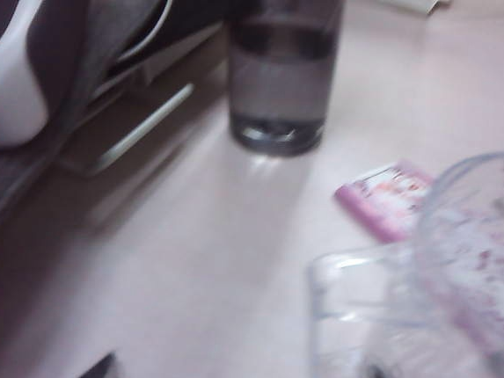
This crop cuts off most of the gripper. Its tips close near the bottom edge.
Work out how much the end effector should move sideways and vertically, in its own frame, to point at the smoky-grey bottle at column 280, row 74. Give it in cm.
To center the smoky-grey bottle at column 280, row 74 on the tool axis, the gripper moves 0.8 cm right and 3.6 cm up.
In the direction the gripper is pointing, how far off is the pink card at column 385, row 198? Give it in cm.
Looks like 14.9 cm.
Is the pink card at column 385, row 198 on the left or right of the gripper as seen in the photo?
Looks like right.
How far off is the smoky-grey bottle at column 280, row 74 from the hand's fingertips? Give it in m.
The fingertips are 0.185 m from the smoky-grey bottle at column 280, row 74.
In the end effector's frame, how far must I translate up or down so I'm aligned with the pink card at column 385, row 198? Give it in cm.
The TCP, moving up or down in the gripper's frame to center on the pink card at column 385, row 198, needs to go 2.9 cm down.
